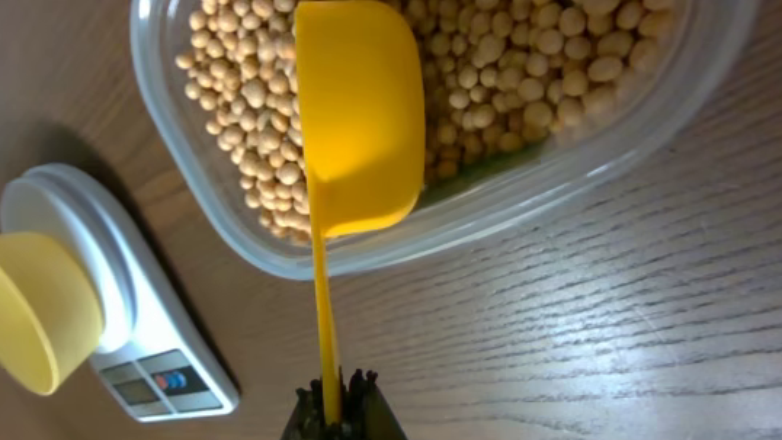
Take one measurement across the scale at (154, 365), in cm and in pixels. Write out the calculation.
Actual span ≈ 21.5 cm
Edges: (30, 170), (194, 417)
Span in pixels = sqrt((194 - 30)^2 + (417 - 170)^2) = 296 px
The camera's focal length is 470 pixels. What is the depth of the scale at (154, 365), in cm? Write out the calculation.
Depth = focal length * actual span / span in pixels = 470 * 21.5 / 296 = 34.1 cm
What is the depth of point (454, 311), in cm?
22.2
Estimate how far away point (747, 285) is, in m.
0.16
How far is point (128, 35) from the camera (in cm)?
26.4
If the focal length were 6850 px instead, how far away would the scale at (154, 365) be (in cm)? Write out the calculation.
Depth = focal length * actual span / span in pixels = 6850 * 21.5 / 296 = 497.6 cm
